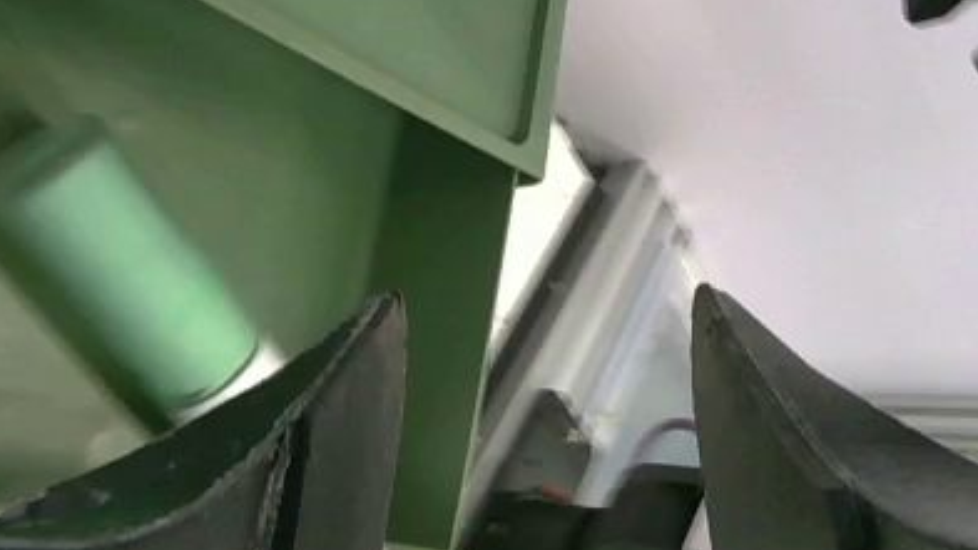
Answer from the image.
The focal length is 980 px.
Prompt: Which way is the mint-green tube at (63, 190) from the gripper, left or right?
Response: To grasp the mint-green tube at (63, 190), the jaws have to slide left.

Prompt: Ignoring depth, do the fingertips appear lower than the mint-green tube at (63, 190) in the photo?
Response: Yes.

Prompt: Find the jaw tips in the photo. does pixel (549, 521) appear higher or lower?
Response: In the photo, pixel (549, 521) appears lower than the jaw tips.

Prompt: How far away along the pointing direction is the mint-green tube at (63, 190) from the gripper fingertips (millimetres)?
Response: The approach depth from the fingertips to the mint-green tube at (63, 190) is about 56 mm.

